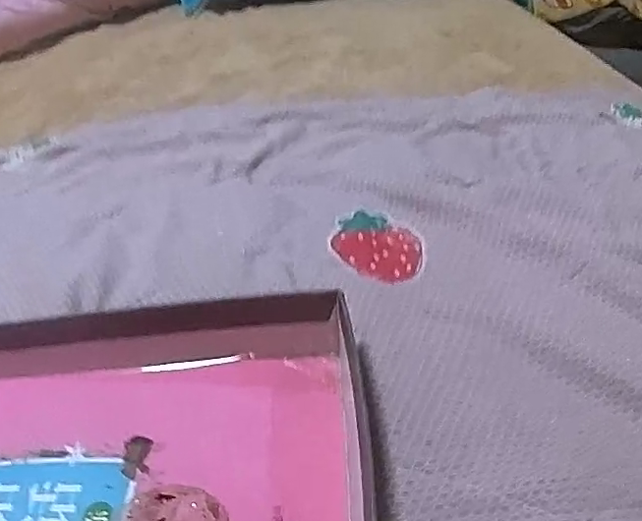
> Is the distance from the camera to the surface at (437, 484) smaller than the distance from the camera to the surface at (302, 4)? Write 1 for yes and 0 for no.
1
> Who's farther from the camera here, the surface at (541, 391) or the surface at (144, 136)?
the surface at (144, 136)
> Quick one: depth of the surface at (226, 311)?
~294 millimetres
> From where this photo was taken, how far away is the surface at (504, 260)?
~350 millimetres
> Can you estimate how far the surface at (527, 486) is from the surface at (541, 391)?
~52 millimetres
